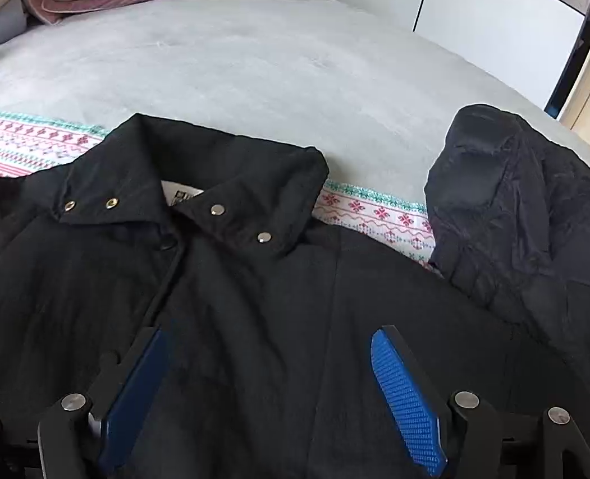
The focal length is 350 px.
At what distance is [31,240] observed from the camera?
23.3 centimetres

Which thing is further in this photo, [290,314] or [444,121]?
[444,121]

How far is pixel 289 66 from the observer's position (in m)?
0.600

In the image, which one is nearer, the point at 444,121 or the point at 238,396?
the point at 238,396

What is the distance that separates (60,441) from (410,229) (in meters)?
0.358

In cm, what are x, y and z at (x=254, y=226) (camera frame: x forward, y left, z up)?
(27.8, 3.3, 1.1)

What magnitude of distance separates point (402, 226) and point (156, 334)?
31.0 centimetres

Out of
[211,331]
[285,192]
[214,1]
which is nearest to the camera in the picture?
[211,331]

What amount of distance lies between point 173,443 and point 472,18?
2.016 m

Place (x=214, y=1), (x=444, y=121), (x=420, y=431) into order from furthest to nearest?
(x=214, y=1) > (x=444, y=121) > (x=420, y=431)

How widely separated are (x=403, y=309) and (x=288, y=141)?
271 mm

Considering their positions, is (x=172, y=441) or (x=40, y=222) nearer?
(x=172, y=441)

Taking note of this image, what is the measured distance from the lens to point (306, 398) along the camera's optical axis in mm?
191

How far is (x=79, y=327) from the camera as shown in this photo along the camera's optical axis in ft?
0.635

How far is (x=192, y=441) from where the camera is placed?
0.159 meters

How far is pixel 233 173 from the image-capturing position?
1.074 feet

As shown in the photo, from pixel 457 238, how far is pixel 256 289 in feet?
0.722

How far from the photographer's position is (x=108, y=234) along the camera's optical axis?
247 millimetres

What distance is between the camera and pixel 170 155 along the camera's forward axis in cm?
34.1

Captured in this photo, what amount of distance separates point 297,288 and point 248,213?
0.281 feet

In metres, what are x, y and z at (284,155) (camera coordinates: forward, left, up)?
(0.347, 0.010, 0.085)

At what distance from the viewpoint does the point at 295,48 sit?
0.677 m

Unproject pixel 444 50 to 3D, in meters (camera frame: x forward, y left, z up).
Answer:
(1.000, -0.533, 0.655)
